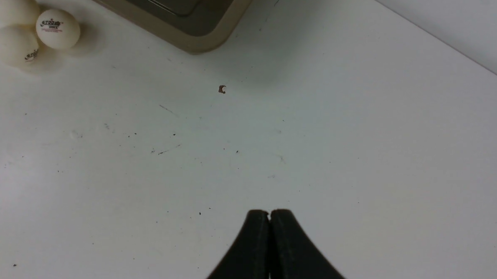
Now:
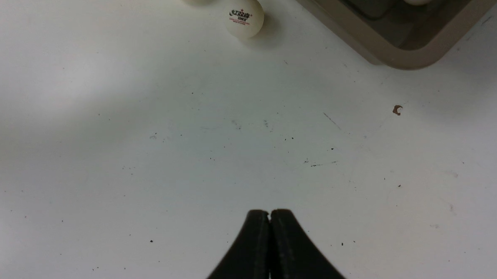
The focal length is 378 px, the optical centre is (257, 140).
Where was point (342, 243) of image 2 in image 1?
[199, 211]
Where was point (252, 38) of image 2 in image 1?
[74, 48]
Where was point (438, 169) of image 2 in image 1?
[265, 130]
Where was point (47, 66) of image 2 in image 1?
out of view
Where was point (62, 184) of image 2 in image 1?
out of view
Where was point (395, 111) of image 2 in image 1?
[221, 90]
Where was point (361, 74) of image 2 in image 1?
[184, 64]
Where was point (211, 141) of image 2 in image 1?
[55, 155]
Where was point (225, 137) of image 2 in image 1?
[69, 148]
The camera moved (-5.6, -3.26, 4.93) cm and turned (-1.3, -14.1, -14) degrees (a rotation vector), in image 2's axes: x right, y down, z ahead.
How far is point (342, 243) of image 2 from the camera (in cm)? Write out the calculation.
Match in image 1: (199, 211)
Lens distortion: small
Corrected for the turn = (199, 211) rotated by (1.3, 14.1, 14) degrees = (278, 197)
Disparity in x = 278 - 342 = -64 px
Pixels from centre = 278 - 257 = 21 px
Depth = (focal length · move right - pixels from centre · move ahead) / disparity = (378 · (-5.6) - 21 · 4.93) / (-64) = (-2116.8 - 103.53) / (-64) = -2220.33 / (-64) = 34.7 cm
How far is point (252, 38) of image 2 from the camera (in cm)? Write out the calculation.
Match in image 1: (74, 48)
Lens distortion: small
Corrected for the turn = (74, 48) rotated by (1.3, 14.1, 14) degrees = (203, 18)
Disparity in x = 203 - 252 = -49 px
Pixels from centre = 203 - 257 = -54 px
Depth = (focal length · move right - pixels from centre · move ahead) / disparity = (378 · (-5.6) - (-54) · 4.93) / (-49) = (-2116.8 - (-266.22)) / (-49) = -1850.58 / (-49) = 37.8 cm
